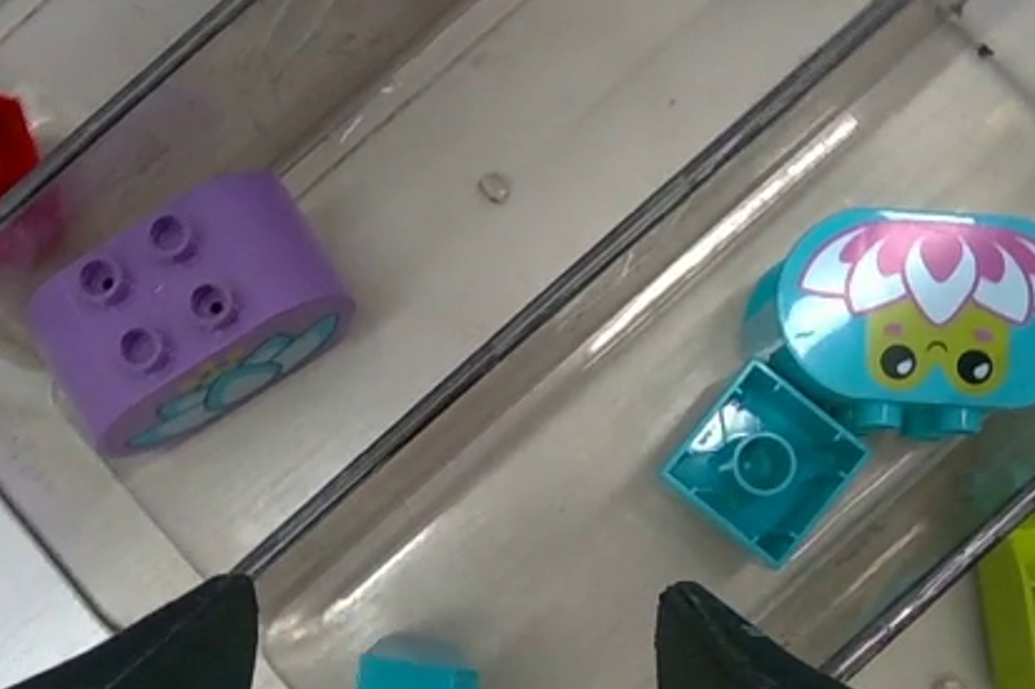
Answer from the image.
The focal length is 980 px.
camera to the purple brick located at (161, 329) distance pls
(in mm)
I'd say 189 mm.
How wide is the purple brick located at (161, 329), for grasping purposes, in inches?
Roughly 2.3 in.
